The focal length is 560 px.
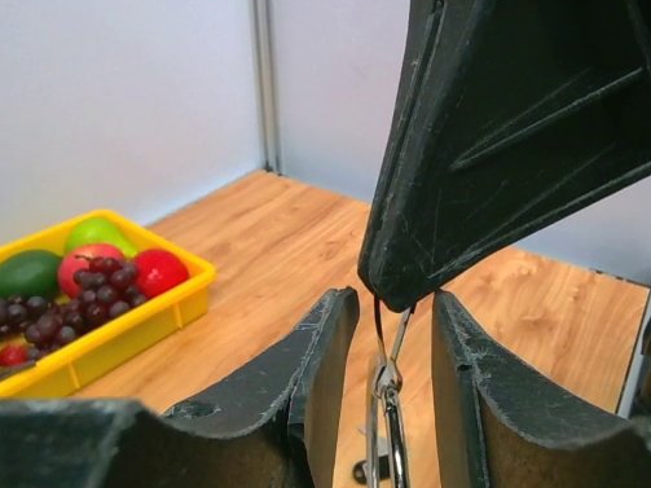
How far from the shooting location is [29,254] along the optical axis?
725 millimetres

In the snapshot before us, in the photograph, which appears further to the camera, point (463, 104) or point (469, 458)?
point (463, 104)

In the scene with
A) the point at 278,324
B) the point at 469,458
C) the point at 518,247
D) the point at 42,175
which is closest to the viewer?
the point at 469,458

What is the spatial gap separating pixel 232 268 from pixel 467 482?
738 mm

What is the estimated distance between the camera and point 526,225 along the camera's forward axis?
13.5cm

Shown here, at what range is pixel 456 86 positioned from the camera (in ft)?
0.386

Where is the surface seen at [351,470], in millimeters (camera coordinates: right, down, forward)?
(25, 207, 514)

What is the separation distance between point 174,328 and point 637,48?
630 millimetres

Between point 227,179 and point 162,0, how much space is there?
0.324 meters

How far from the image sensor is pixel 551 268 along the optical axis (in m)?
0.779

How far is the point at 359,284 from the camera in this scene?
2.502 ft

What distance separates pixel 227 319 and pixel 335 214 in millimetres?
298

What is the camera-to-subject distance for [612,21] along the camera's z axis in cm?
11.5

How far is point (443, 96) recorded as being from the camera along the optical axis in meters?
0.119

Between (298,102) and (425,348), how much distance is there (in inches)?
22.57

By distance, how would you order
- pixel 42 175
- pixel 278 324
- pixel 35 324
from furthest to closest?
pixel 42 175 → pixel 278 324 → pixel 35 324

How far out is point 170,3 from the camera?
0.848 meters

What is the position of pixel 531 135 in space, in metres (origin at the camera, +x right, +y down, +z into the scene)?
(0.049, -0.026, 0.128)

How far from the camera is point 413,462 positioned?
20.42 inches

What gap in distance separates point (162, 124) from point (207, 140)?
0.098m

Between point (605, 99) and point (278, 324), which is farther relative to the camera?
point (278, 324)

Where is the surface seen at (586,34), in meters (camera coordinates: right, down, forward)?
(0.060, -0.048, 0.122)

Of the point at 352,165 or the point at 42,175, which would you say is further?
the point at 352,165
